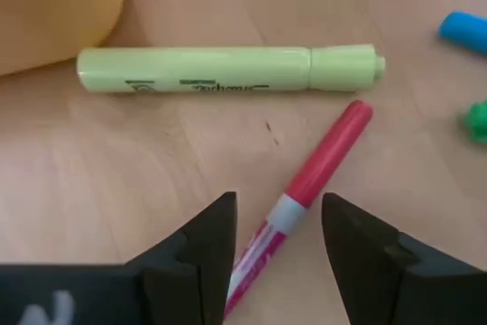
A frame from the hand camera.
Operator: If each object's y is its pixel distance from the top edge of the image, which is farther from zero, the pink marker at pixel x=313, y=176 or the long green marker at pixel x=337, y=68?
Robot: the pink marker
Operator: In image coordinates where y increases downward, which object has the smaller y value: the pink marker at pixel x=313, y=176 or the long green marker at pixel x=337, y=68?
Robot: the long green marker
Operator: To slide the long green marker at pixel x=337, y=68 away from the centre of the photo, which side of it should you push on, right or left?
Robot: left
